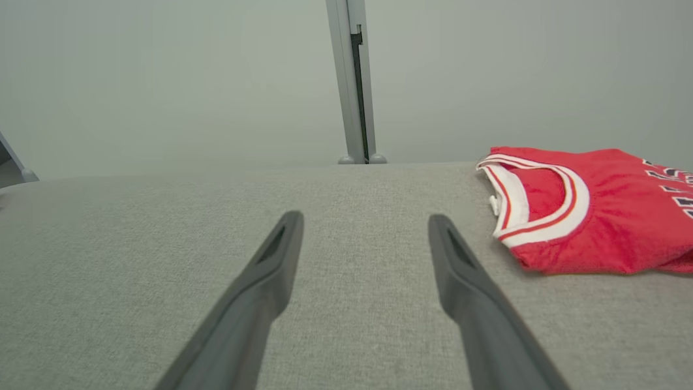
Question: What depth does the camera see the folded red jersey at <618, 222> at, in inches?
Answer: 8.6 inches

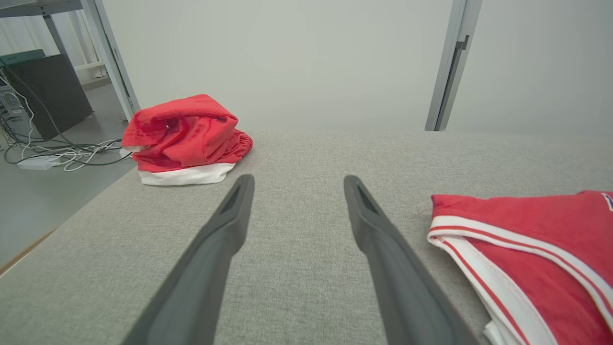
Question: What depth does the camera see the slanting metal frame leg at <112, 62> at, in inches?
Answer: 30.2 inches

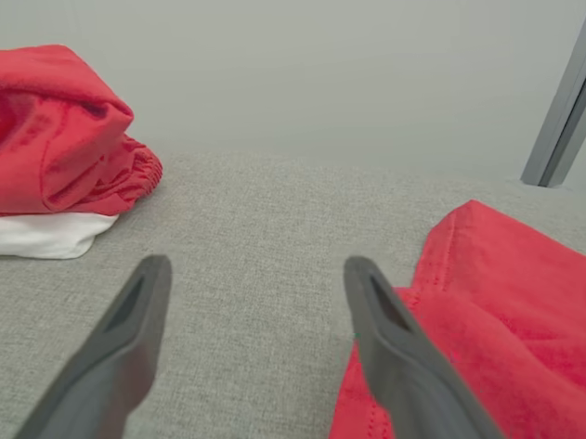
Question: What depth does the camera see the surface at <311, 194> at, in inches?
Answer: 13.3 inches

